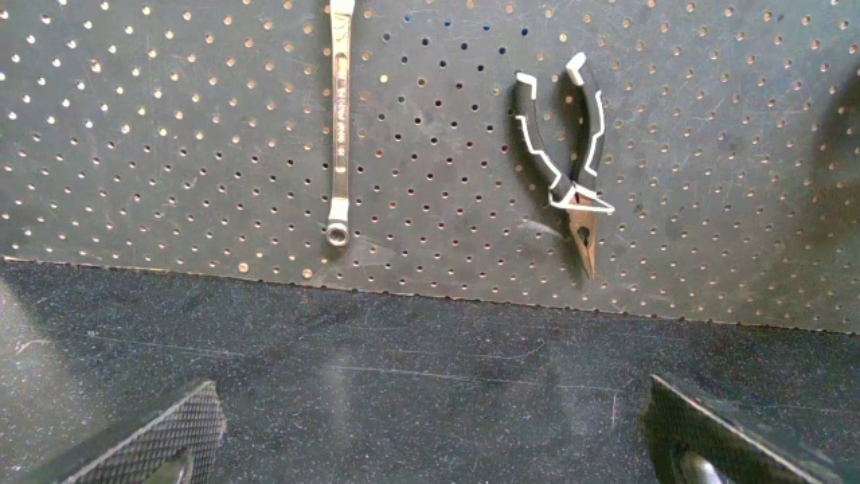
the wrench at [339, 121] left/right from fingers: left: 7 cm
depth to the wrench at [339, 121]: 30 cm
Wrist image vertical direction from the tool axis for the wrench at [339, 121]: up
